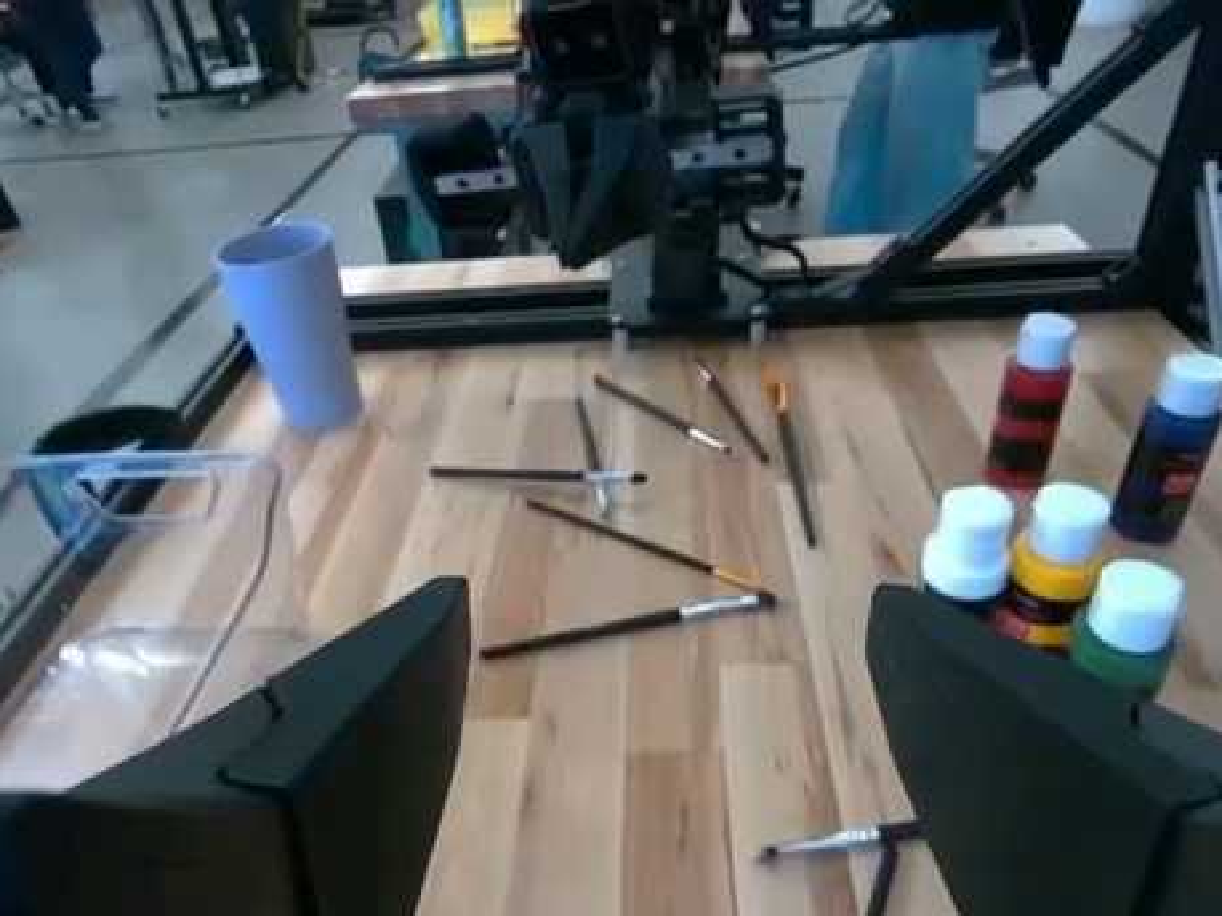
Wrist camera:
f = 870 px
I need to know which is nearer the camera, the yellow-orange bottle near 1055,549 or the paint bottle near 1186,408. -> The yellow-orange bottle is the nearer one.
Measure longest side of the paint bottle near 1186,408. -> My estimate is 10 cm.
